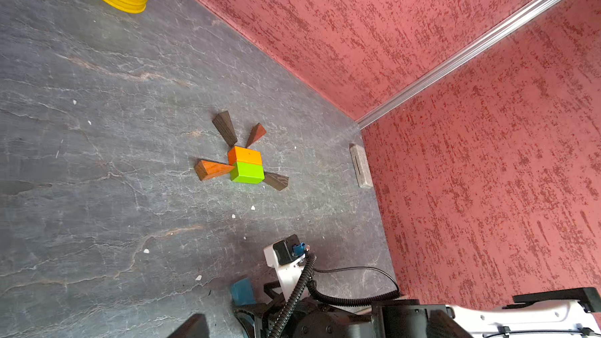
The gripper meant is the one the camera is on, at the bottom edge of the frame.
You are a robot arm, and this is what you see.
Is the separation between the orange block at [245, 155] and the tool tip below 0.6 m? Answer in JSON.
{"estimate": true}
